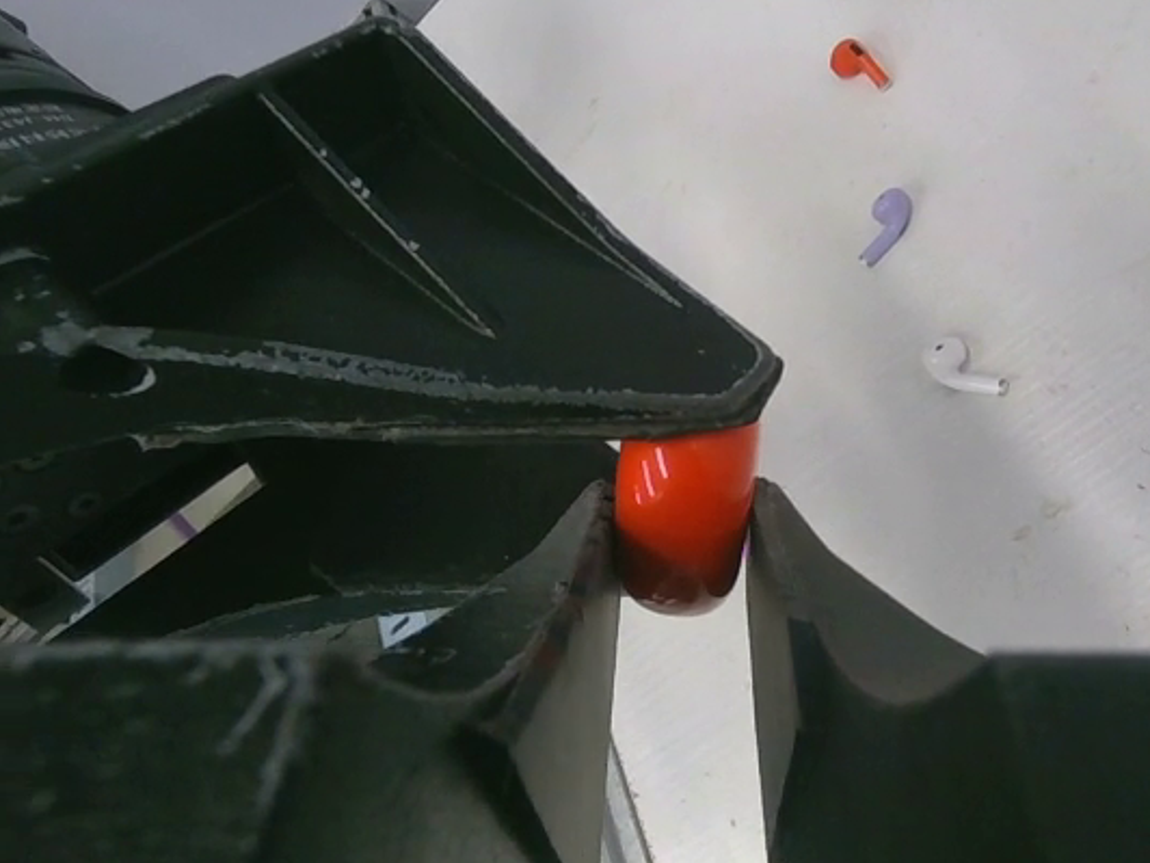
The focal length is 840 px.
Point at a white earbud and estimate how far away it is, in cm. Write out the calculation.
Location: (945, 360)
Edges: (932, 346), (984, 393)
Apparent size = √((984 - 932)² + (393 - 346)²) = 70 px
True size ≈ 2.6 cm
Depth = focal length × true size / apparent size = 840 × 2.6 / 70 = 31.2 cm
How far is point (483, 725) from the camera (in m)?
0.05
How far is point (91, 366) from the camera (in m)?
0.10
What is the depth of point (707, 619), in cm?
34.7
